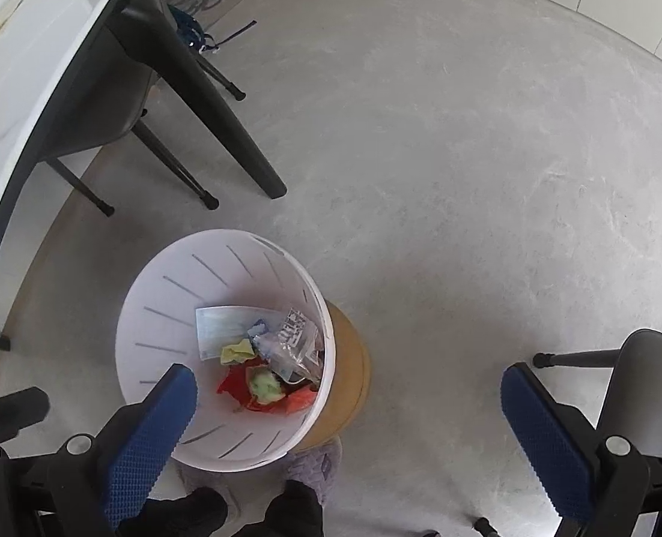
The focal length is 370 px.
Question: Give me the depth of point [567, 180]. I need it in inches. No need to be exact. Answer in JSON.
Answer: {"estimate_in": 35}

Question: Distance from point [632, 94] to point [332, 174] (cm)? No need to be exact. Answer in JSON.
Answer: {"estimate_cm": 119}

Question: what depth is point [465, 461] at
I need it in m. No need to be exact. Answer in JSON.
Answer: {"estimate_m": 0.74}

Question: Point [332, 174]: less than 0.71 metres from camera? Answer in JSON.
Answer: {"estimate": false}

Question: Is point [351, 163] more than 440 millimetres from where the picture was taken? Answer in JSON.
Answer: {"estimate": true}

